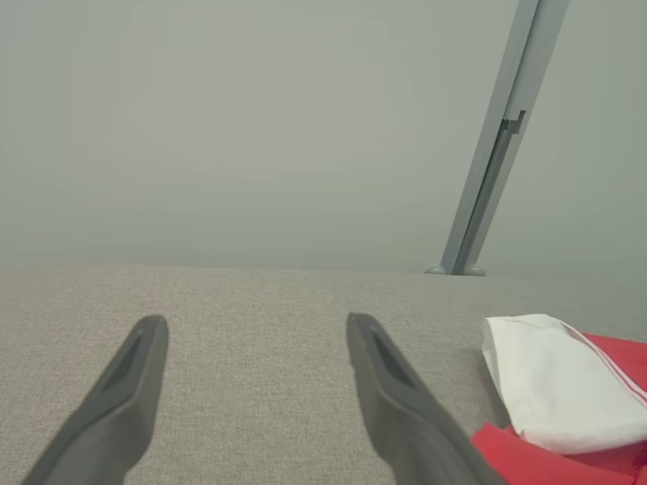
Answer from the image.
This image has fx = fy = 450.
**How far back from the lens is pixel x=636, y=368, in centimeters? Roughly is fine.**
It's 30 centimeters away.

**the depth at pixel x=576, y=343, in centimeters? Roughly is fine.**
It's roughly 32 centimeters from the lens.

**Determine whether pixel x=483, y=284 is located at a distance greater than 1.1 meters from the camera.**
No

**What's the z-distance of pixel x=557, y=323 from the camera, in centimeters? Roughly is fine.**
Estimated at 33 centimeters.

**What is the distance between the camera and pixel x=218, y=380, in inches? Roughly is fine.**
11 inches from the camera.

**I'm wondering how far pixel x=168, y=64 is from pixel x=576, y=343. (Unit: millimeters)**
Roughly 564 millimeters.

